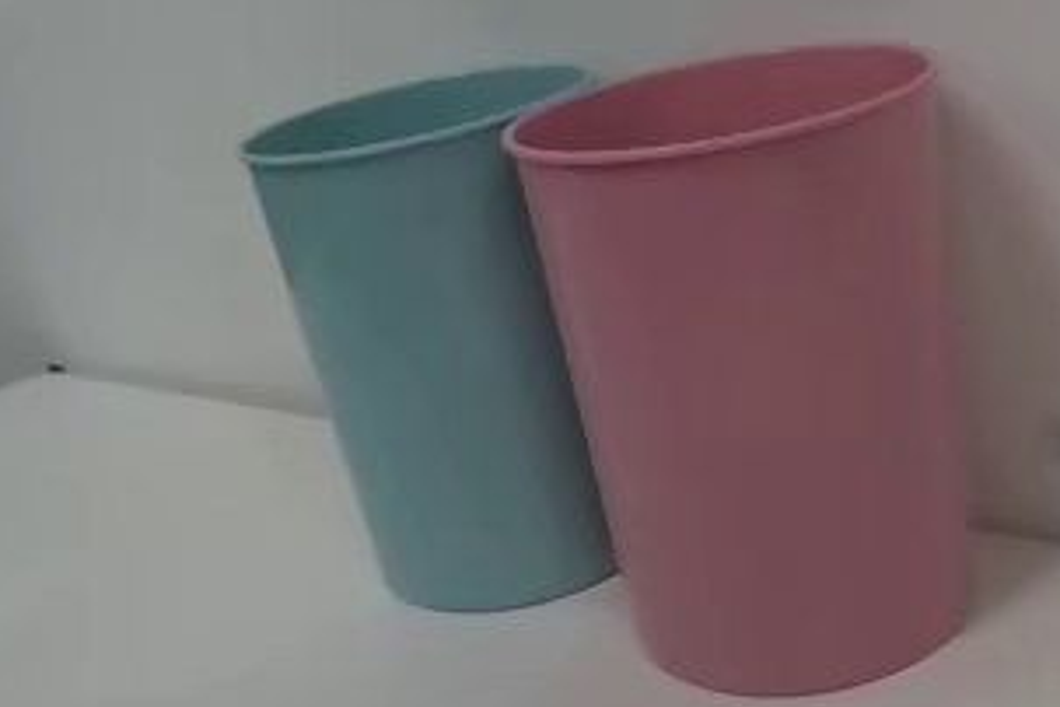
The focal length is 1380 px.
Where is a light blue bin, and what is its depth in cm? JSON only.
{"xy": [407, 253], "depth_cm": 56.6}
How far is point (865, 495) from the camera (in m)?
0.511
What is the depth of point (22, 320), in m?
1.162
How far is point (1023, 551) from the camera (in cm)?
60.8
